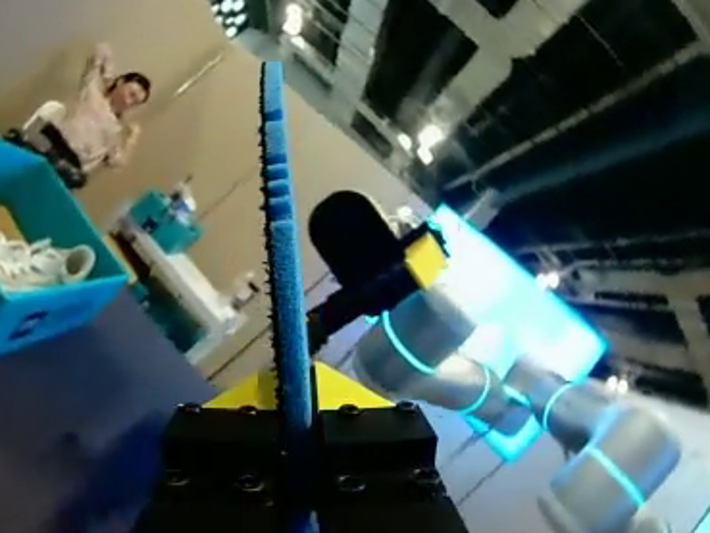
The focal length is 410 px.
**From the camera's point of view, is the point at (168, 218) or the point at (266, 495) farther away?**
The point at (168, 218)

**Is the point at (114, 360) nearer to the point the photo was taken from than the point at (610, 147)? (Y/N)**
Y

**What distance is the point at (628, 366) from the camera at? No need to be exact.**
~5.9 m

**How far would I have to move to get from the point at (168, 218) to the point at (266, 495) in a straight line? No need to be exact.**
~1.9 m

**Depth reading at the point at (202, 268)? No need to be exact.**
~2.3 m

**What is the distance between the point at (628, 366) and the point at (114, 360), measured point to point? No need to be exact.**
~7.7 m

